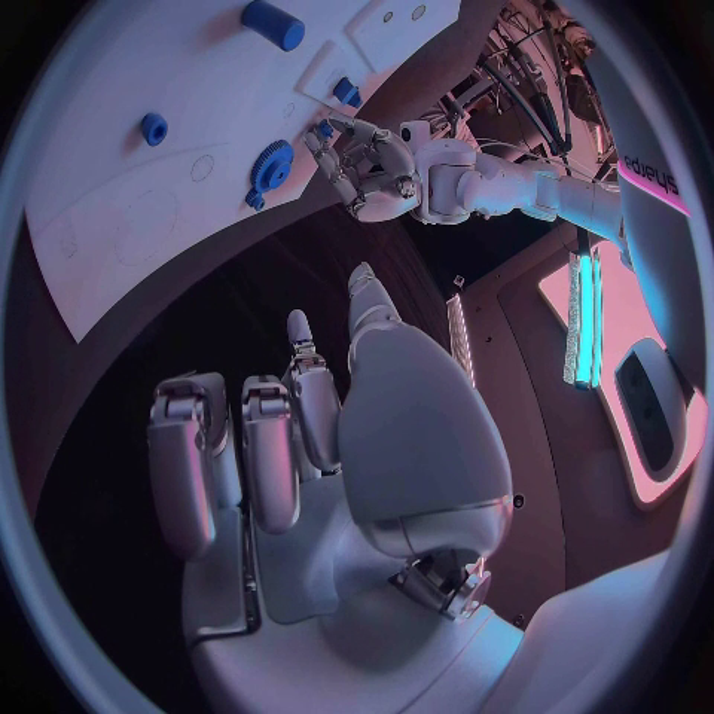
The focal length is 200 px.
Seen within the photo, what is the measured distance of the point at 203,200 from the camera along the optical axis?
14.6 centimetres

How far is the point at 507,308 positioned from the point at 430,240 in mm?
1191

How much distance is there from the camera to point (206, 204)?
6.08 inches

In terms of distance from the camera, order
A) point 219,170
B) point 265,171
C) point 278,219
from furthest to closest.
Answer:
point 278,219, point 265,171, point 219,170

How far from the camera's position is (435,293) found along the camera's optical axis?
2.372m

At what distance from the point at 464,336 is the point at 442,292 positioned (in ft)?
2.349

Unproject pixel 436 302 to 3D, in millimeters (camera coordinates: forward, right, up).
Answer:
(2308, 1048, 532)

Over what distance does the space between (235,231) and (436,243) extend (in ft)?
8.502

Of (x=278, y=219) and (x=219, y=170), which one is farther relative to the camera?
(x=278, y=219)

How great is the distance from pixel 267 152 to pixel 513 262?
3223 millimetres

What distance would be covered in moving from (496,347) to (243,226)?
243.2cm

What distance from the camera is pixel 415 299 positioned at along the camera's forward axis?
1.702 m

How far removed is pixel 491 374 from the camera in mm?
1821

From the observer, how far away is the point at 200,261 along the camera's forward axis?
9.61 inches

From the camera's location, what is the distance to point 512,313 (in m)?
1.910

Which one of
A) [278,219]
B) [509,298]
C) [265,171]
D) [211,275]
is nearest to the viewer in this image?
[265,171]

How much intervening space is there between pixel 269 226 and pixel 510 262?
124.05 inches

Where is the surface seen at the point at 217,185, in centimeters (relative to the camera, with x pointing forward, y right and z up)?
(14.9, -13.6, 14.0)

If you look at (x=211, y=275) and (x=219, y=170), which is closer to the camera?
(x=219, y=170)

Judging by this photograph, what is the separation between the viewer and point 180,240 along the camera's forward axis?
155 millimetres

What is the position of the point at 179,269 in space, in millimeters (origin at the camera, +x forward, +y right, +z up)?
(209, -241, 97)

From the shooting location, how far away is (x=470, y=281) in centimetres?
256.4
